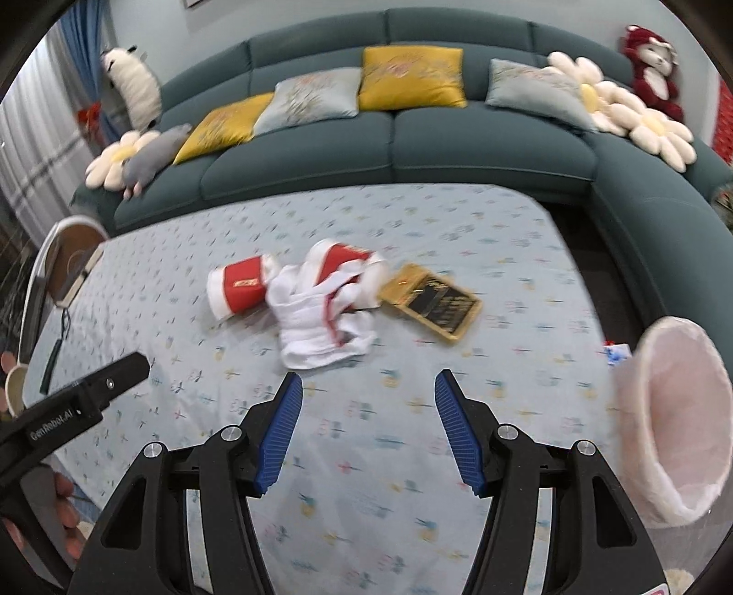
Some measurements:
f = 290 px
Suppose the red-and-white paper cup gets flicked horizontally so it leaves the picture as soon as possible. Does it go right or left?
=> Left
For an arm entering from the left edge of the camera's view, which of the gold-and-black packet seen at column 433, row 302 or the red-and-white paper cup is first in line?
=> The red-and-white paper cup
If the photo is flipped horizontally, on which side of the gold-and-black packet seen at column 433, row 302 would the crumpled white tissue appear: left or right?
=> Right
